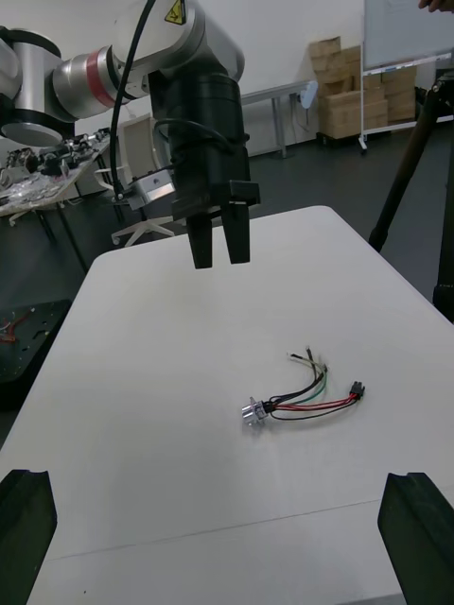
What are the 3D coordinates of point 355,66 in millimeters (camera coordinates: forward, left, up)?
(4150, -1505, 2677)

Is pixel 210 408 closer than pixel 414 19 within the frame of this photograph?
Yes

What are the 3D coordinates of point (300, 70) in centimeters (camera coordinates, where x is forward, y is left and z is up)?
(433.0, -92.3, 274.5)

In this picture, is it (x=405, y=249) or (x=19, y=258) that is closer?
(x=405, y=249)

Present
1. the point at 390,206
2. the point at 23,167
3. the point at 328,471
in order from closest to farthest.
the point at 328,471 → the point at 390,206 → the point at 23,167

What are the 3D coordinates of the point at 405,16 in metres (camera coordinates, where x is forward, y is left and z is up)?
(3.692, -1.841, 2.884)

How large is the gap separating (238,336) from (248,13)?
4.684 metres

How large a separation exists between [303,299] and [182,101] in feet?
1.511

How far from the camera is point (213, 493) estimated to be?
420mm

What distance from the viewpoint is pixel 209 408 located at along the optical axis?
1.749 feet

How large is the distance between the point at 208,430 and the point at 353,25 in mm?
5105

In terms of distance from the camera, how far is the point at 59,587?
1.207ft

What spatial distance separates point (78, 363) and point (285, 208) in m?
2.866

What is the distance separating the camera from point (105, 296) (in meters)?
0.920

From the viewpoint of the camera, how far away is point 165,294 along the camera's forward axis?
34.02 inches

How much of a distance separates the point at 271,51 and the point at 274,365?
4737mm

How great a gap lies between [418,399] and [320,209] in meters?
0.754

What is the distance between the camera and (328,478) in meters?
0.407

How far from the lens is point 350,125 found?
14.262 ft

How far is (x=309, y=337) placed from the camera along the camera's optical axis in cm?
62.6

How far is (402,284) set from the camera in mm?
703

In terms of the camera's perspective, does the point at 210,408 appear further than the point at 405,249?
No

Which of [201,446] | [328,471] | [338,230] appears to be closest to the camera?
[328,471]
